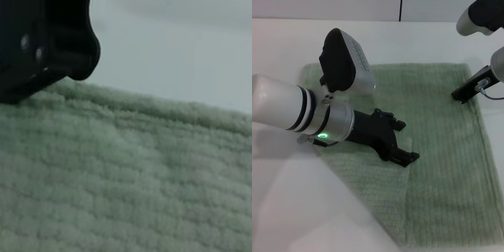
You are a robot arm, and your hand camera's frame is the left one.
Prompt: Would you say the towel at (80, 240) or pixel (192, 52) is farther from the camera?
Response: pixel (192, 52)

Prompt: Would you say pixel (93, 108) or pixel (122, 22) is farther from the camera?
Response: pixel (122, 22)

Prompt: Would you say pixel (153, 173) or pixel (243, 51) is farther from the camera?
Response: pixel (243, 51)

